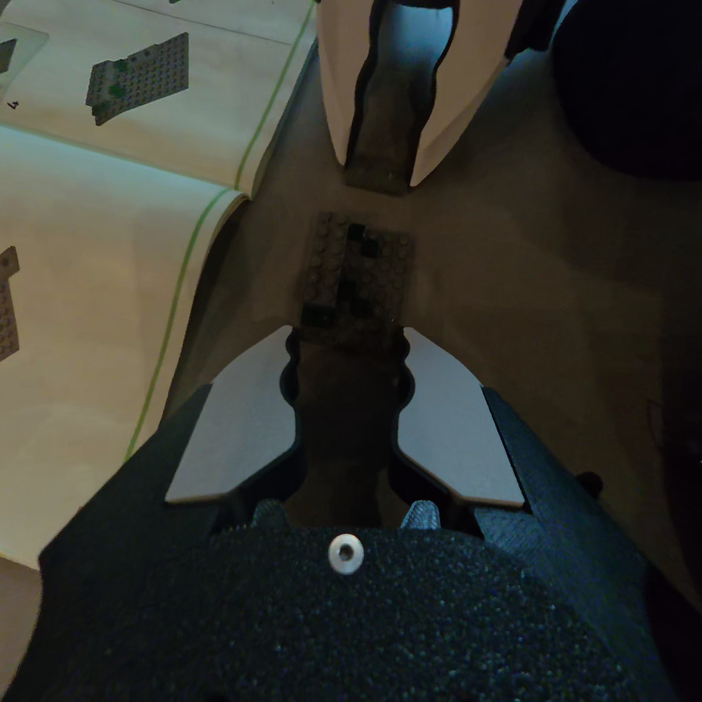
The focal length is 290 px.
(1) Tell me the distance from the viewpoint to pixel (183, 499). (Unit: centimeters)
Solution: 6.0
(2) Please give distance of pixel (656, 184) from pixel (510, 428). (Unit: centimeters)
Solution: 19.2
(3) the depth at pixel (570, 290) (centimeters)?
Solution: 15.4
